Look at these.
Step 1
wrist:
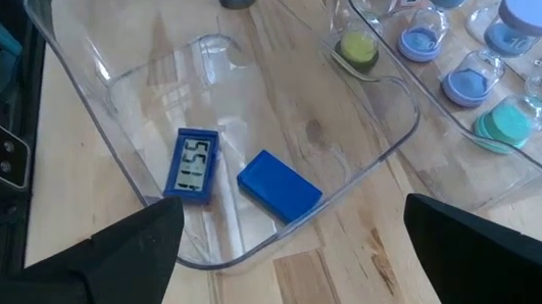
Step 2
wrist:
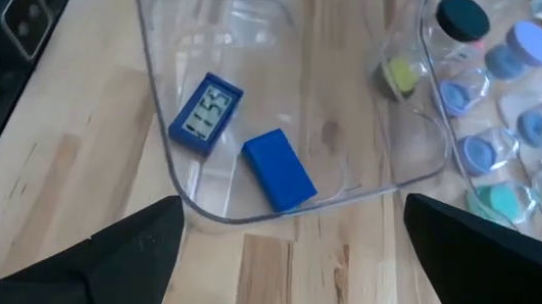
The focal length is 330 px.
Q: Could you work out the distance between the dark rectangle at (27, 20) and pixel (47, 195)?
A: around 12.3 centimetres
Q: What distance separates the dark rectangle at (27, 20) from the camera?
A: around 22.7 centimetres
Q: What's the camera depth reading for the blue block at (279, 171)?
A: around 25.6 centimetres
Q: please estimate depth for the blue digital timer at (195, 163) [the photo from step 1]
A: around 26.9 centimetres
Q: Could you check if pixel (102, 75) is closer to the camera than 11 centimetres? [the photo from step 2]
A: no
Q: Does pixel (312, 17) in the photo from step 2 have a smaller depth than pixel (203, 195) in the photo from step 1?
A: no
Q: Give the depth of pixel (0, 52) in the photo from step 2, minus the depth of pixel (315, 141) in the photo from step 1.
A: -7.6 centimetres
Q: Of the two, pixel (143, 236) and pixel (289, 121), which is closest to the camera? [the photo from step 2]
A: pixel (143, 236)
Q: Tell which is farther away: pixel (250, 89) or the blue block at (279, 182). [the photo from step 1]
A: pixel (250, 89)
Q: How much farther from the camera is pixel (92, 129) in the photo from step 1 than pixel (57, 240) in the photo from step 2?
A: 8.7 centimetres
